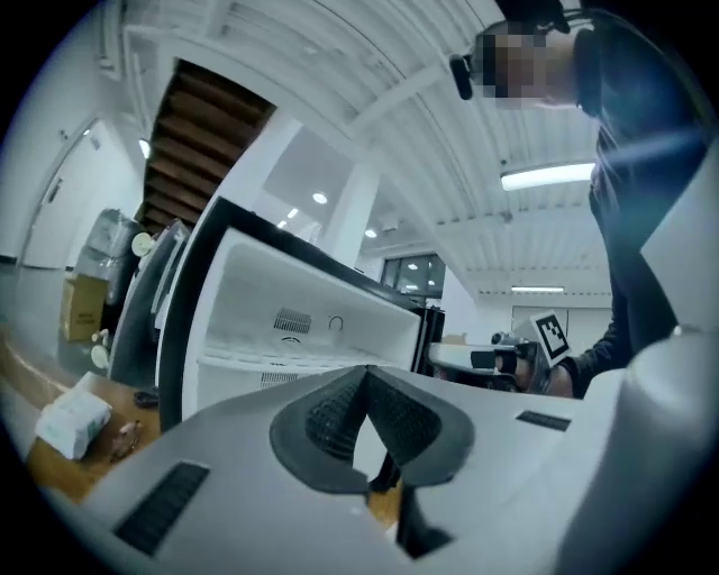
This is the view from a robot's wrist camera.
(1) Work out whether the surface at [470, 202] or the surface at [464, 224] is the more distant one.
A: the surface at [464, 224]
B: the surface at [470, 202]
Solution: A
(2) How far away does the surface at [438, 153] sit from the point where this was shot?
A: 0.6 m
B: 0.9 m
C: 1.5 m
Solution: C
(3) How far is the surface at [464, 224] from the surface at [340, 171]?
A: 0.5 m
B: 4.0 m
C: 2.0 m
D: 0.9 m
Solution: C
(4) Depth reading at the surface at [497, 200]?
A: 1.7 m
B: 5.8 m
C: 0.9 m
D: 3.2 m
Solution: A
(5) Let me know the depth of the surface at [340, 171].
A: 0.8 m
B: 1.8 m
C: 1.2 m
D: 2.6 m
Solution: B
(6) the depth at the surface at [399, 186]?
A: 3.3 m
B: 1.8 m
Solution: B
